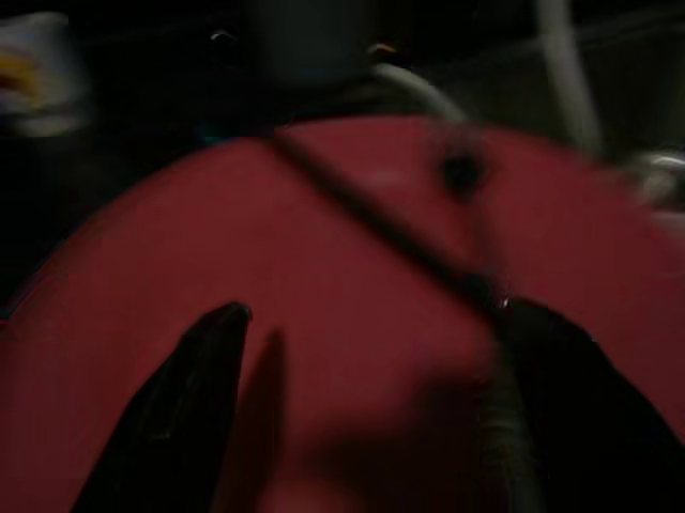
Tell me the distance from the viewpoint to point (52, 117). Tell me briefly. -> Estimated at 36.2 centimetres.
Tell me the distance from the viewpoint to point (408, 48). Tell me briefly. -> Estimated at 45.0 centimetres.
Tell me the distance from the viewpoint to point (510, 321). Tell me briefly. -> Estimated at 10.0 centimetres.
Tell me the distance from the viewpoint to point (330, 369). Tell me briefly. -> Estimated at 12.9 centimetres.
Tell me the distance from the viewpoint to point (274, 167). Tell me briefly. -> Estimated at 17.4 centimetres.
Tell me the distance from the viewpoint to point (352, 257). Tell me briefly. -> Estimated at 15.8 centimetres.
